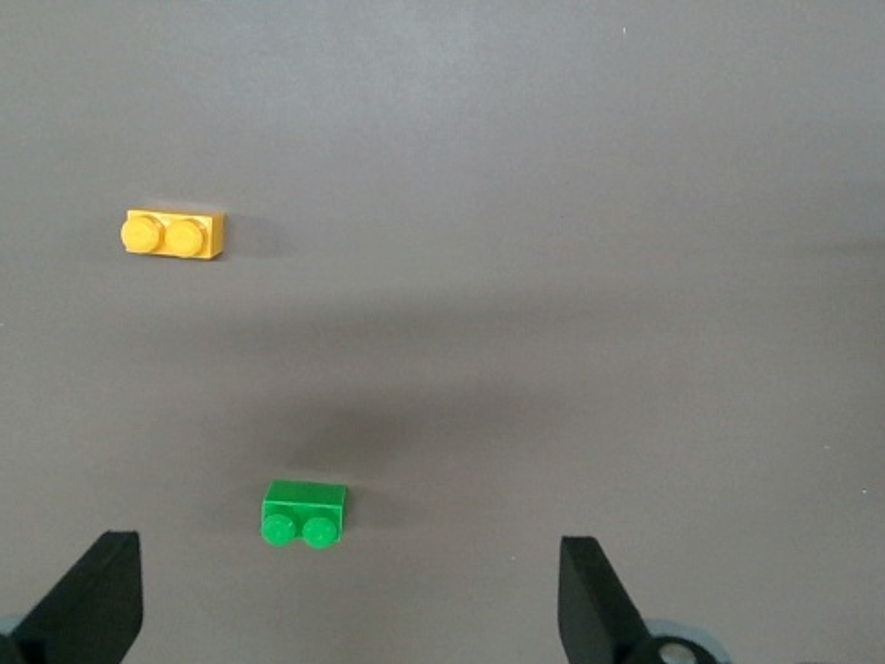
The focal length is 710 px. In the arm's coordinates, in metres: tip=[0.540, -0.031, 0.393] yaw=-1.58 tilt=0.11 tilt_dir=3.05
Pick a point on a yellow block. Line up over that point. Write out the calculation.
Yellow block: pixel (156, 233)
Going straight down, the gripper lands at: (389, 261)
Offset right in the image: about -0.165 m
Offset up in the image: about 0.032 m
Image right, in the arm's axes = (cos(yaw), sin(yaw)) = (cos(-1.58), sin(-1.58)) = (-0.009, -1.000)
Image up, in the arm's axes = (-sin(yaw), cos(yaw)) = (1.000, -0.009)
Move = offset right * image right + offset up * image up = -0.165 * (-0.009, -1.000) + 0.032 * (1.000, -0.009) = (0.033, 0.165) m
New position = tip + move = (0.540, -0.031) + (0.033, 0.165) = (0.573, 0.134) m
Length of the move = sqrt(0.033^2 + 0.165^2) = 0.168 m
Lined up to begin with (within 0.02 m)? 0.168 >= 0.02, so no
